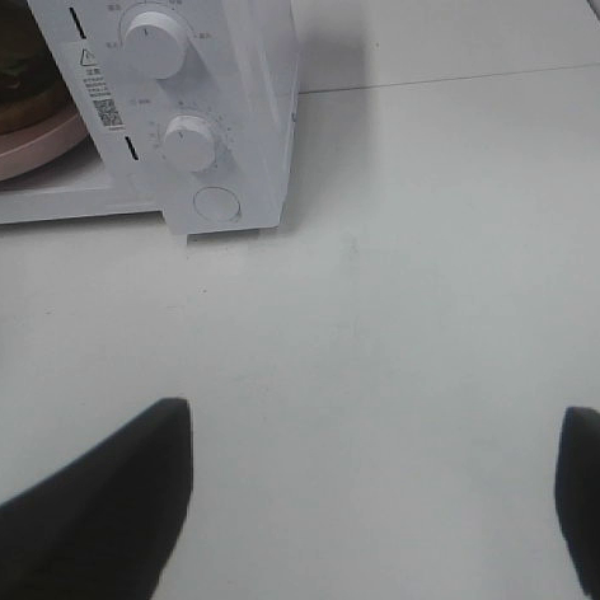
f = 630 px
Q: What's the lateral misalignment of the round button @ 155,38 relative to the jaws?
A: 130 mm to the left
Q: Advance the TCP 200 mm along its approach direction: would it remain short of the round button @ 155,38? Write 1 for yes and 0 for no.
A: 1
